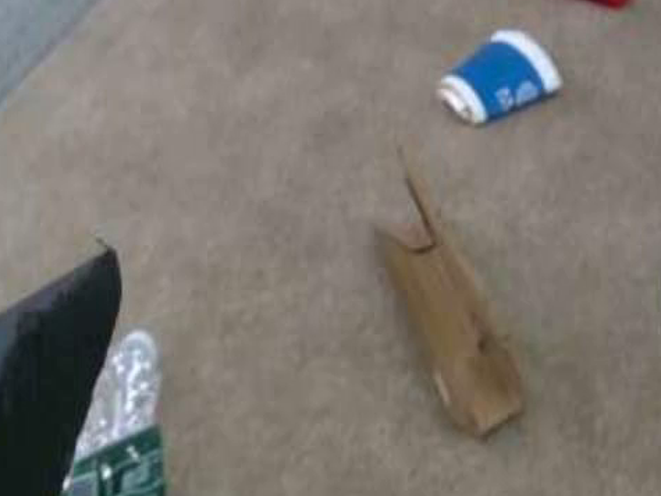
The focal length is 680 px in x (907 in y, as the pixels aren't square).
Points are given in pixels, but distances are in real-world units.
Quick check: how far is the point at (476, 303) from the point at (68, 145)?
Approx. 52.9 cm.
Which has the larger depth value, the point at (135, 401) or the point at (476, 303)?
The point at (476, 303).
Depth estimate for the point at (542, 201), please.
Approx. 65.6 cm.
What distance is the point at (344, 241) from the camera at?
Approx. 65.3 cm.
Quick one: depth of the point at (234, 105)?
Approx. 84.4 cm.
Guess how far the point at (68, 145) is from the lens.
Approx. 82.7 cm.
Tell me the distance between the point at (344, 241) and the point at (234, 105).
Approx. 26.6 cm.
